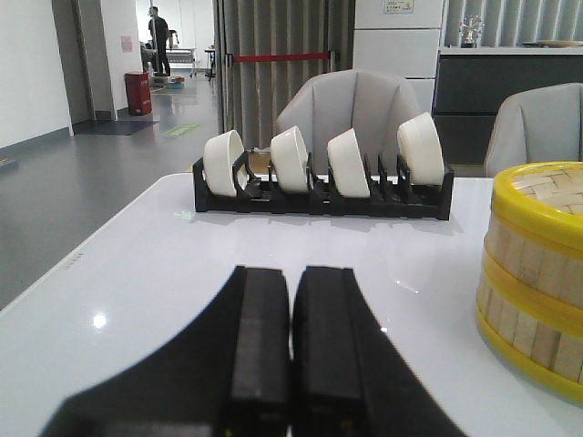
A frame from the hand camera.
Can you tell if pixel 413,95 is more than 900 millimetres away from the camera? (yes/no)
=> yes
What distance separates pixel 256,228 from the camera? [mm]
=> 670
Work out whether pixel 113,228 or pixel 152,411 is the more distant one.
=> pixel 113,228
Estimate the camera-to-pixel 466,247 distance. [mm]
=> 609
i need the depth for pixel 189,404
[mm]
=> 64
